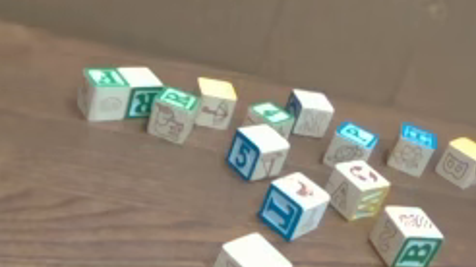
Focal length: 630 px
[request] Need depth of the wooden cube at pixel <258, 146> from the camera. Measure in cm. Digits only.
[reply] 46
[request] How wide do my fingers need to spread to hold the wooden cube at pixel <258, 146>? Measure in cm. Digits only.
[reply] 4
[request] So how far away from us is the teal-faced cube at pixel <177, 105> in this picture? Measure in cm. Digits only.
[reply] 48
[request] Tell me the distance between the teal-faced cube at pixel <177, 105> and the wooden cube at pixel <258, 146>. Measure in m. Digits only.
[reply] 0.07
